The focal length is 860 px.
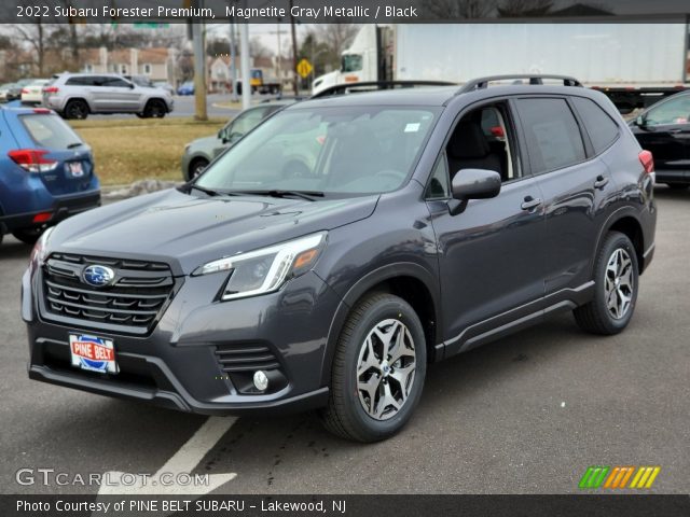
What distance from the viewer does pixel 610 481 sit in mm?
3830

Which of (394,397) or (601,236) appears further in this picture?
(601,236)

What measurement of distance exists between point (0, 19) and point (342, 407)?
34941 mm

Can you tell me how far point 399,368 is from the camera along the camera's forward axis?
4.37 m

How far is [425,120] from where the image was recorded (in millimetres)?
4945

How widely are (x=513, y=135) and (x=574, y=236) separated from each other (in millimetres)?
792

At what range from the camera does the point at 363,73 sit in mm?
29266

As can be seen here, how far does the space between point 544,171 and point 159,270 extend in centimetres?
274

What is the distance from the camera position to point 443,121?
4898 mm

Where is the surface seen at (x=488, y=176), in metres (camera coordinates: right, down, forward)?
(0.77, -0.44, 4.61)

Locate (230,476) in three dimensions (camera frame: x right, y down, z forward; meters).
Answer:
(-0.53, 1.00, 3.96)

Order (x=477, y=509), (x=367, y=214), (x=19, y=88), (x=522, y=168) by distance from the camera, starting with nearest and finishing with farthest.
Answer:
(x=477, y=509)
(x=367, y=214)
(x=522, y=168)
(x=19, y=88)

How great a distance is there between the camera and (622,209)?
19.9 ft

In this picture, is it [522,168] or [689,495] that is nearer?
[689,495]

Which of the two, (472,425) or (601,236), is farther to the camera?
(601,236)

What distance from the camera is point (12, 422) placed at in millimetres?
4684

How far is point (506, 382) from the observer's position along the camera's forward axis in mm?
5246

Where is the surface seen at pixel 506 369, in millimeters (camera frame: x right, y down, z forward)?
(1031, 714, 5516)

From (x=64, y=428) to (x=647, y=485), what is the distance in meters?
2.94

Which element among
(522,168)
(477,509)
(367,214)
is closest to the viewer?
(477,509)

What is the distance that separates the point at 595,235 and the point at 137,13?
65.2ft

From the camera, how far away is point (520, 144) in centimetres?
539

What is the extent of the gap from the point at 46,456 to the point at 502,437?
7.42ft
